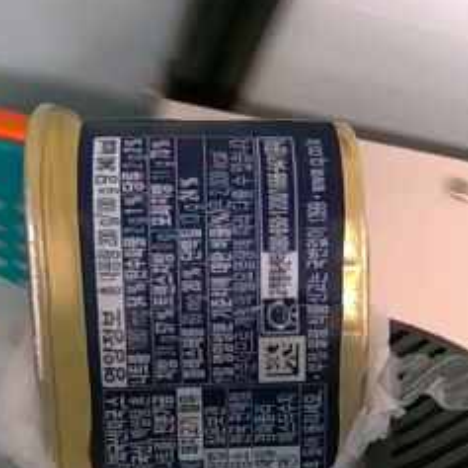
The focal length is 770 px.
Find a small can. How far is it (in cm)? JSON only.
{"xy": [196, 247], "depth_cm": 10.4}
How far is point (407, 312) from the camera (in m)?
0.400
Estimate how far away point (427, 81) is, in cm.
44.7
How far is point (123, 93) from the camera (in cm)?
47.1
